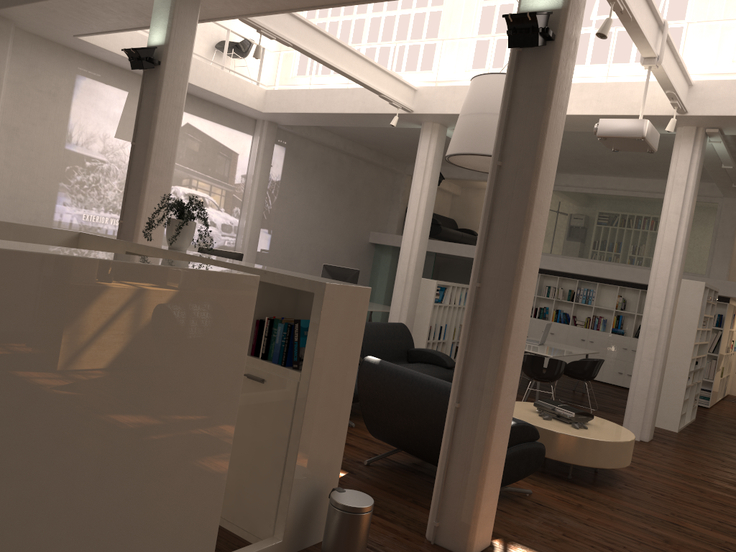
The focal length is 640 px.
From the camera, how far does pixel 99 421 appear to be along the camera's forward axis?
3.06m

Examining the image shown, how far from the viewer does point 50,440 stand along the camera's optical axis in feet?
9.43

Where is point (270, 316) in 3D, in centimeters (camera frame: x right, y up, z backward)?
(-74, -31, -481)

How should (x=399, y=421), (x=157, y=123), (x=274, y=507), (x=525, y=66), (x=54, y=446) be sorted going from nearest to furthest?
(x=54, y=446) → (x=274, y=507) → (x=525, y=66) → (x=399, y=421) → (x=157, y=123)

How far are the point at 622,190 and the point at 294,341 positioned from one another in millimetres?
14452

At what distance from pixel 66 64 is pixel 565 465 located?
10.8 m

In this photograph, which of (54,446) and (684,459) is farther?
(684,459)

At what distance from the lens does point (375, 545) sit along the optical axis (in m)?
4.79

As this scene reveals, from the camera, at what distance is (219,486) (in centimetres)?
378

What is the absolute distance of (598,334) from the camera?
641 inches

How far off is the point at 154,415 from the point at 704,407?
48.5ft

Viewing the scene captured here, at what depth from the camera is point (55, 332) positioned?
282 cm

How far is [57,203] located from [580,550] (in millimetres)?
10666

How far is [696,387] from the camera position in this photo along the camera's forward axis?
1292cm

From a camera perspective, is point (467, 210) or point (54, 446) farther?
point (467, 210)

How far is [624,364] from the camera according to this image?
15.9 metres

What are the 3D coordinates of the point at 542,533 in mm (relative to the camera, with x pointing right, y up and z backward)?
(1527, -2258, -5585)

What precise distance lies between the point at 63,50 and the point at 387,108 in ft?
19.8

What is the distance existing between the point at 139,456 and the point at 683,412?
1108 centimetres

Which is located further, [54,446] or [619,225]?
[619,225]

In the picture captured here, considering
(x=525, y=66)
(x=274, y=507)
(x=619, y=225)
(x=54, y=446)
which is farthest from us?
(x=619, y=225)

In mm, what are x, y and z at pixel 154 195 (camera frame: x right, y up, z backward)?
(-2555, 970, -7643)

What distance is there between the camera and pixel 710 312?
12386mm
